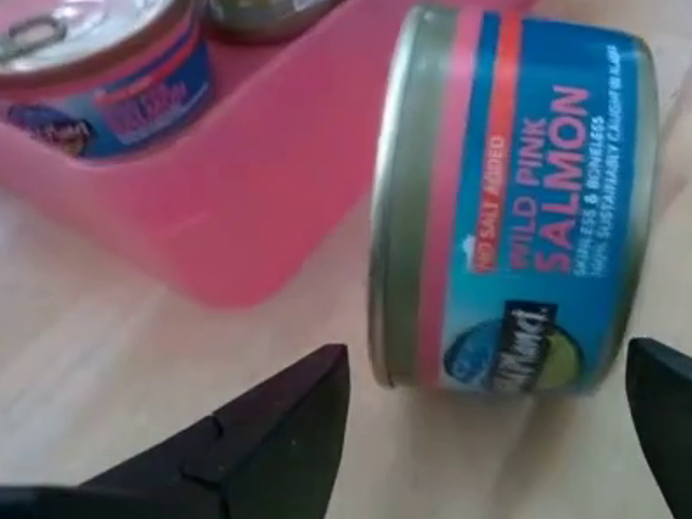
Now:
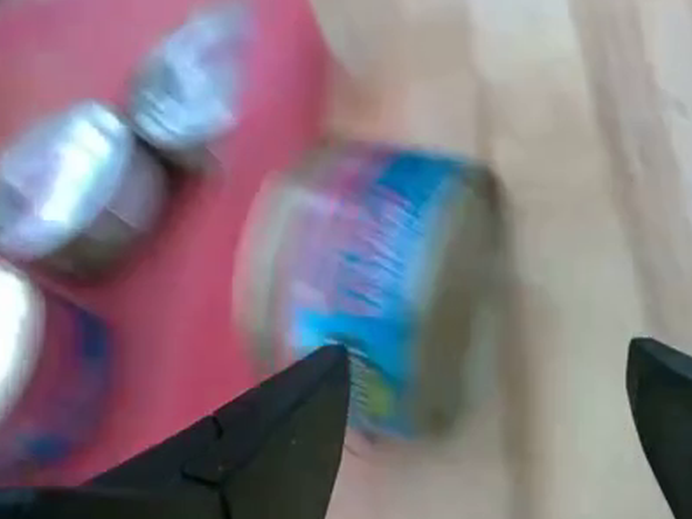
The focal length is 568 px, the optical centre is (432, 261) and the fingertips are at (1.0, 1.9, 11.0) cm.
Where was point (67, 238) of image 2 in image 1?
out of view
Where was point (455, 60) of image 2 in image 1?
[687, 28]
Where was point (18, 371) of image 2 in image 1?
[121, 39]
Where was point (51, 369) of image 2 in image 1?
[148, 55]
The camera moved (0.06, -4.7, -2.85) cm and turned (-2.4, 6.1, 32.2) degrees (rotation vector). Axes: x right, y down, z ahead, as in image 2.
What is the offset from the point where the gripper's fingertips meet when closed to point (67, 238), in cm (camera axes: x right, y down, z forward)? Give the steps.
In image 1: out of view, so can't triangulate
Estimated depth ≈ 23.9 cm
Right of the camera ≈ -15.6 cm
Down from the camera ≈ -1.0 cm
Offset = (right, down, depth) - fingertips = (-15.6, -1.0, 23.9) - (1.0, 1.9, 11.0) = (-16.6, -2.9, 12.9) cm
Would the fingertips close on that exact spot? no
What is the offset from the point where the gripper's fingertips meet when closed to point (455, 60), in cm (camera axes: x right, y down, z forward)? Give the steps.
In image 1: (687, 28)
Lens distortion: small
Without the rotation = (687, 28) rotated by (2.4, -6.1, -32.2) degrees = (459, -76)
Parallax in y = -76 - 60 = -136 px
Pixels from centre = -76 - 261 = -337 px
Depth = (focal length · move down - pixels from centre · move ahead) / parallax = (568 · (-4.7) - (-337) · (-2.85)) / (-136) = (-2669.6 - 960.45) / (-136) = -3630.05 / (-136) = 26.7 cm
Right of the camera = (x - centre x) · depth / focal length = (455 - 432) · 26.7 / 568 = 1.1 cm
Down from the camera = (y - centre y) · depth / focal length = (60 - 261) · 26.7 / 568 = -9.4 cm
Offset = (right, down, depth) - fingertips = (1.1, -9.4, 26.7) - (1.0, 1.9, 11.0) = (0.1, -11.3, 15.7) cm
Would the fingertips close on that exact spot? no
